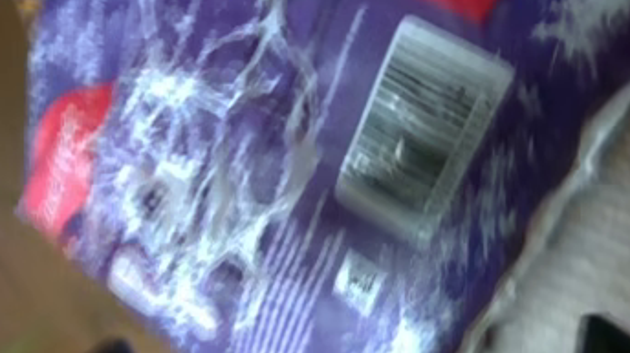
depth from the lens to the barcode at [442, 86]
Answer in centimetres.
I'd say 8 cm.
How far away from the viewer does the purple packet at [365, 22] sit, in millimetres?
The depth is 87 mm.
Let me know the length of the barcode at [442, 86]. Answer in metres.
It comes to about 0.03 m.
